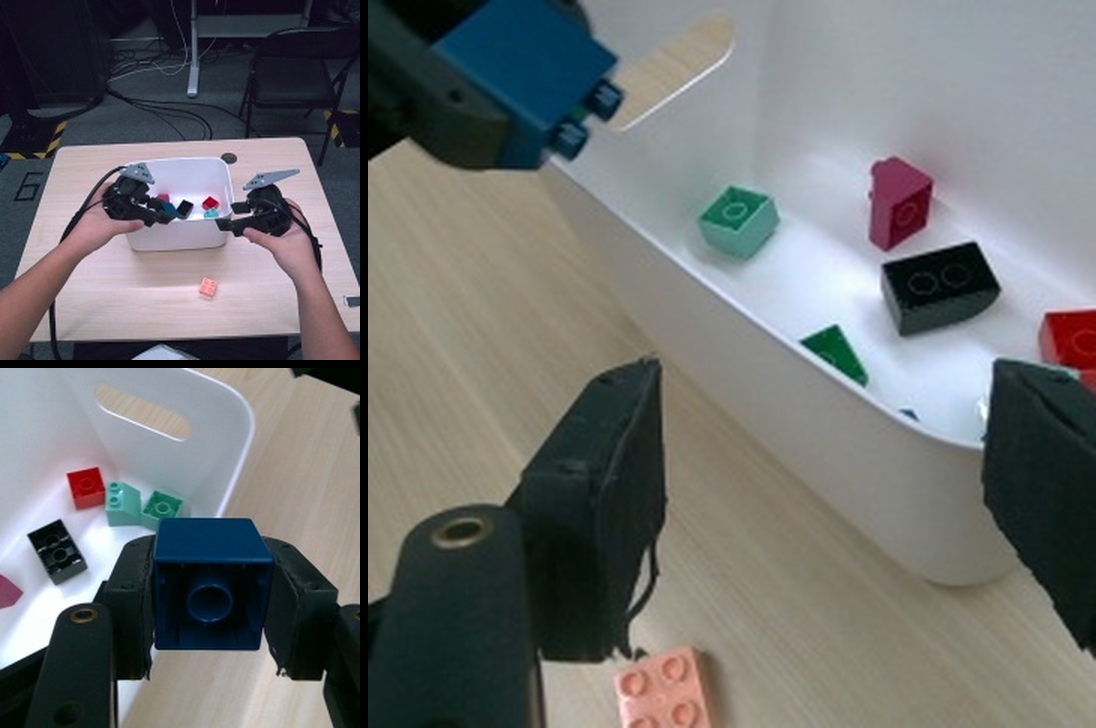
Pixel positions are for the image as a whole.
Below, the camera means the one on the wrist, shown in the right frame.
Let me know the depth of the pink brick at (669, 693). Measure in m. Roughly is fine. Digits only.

0.24

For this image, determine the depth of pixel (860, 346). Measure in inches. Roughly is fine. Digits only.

13

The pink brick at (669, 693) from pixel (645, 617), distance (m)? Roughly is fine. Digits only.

0.04

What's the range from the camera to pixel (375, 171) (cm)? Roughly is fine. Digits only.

50

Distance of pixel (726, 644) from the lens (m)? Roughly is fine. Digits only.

0.27

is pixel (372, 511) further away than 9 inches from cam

yes

